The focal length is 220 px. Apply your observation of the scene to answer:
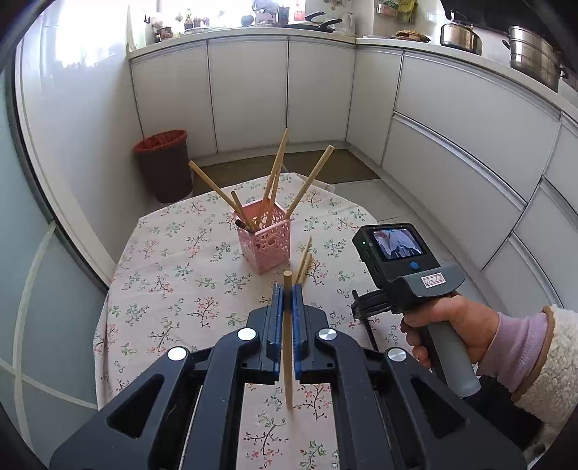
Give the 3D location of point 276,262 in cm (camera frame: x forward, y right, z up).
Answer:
(40.0, -2.3, -4.7)

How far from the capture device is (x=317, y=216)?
512 millimetres

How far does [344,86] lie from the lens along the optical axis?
3.513 ft

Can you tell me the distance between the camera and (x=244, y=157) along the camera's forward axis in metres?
1.256

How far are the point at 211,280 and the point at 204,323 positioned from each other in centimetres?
8.5

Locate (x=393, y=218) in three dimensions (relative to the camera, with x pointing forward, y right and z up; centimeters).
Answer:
(93.0, 46.9, 8.1)

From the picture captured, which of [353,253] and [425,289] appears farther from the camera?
[353,253]

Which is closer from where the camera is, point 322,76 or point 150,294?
point 150,294

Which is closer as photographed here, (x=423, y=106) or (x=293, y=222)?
(x=293, y=222)

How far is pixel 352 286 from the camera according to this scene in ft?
1.240

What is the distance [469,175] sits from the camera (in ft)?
1.911

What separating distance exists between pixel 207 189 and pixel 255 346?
3.571ft

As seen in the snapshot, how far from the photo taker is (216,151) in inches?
45.56

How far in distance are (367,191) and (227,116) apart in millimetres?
836

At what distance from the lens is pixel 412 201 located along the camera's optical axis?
0.958 m

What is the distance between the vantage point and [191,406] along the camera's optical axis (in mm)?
51

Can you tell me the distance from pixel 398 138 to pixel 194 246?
982 millimetres

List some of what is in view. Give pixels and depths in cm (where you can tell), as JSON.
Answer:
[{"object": "red bin", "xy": [164, 164], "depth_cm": 82.6}, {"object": "holder", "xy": [265, 240], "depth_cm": 34.5}, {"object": "bamboo chopstick", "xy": [288, 346]}]
